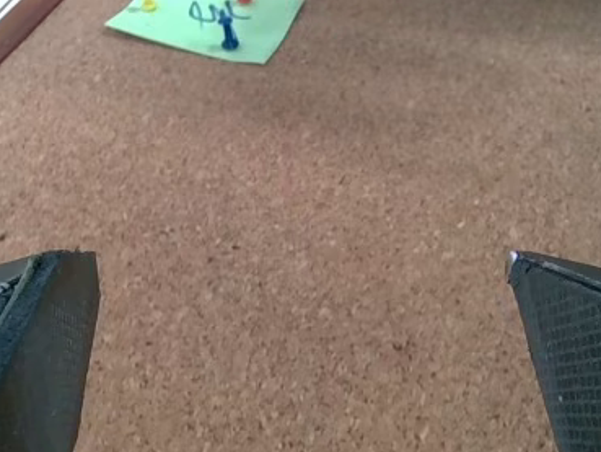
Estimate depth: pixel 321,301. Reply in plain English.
It's 19.5 cm away.
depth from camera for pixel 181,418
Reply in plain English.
About 16.9 cm from the camera.
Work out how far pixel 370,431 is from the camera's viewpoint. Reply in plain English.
I'd estimate 16.9 cm.
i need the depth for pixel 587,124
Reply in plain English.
25.0 cm.
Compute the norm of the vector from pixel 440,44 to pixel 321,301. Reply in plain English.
Somewhere around 14.2 cm.
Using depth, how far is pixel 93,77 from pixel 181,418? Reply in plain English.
approx 15.7 cm
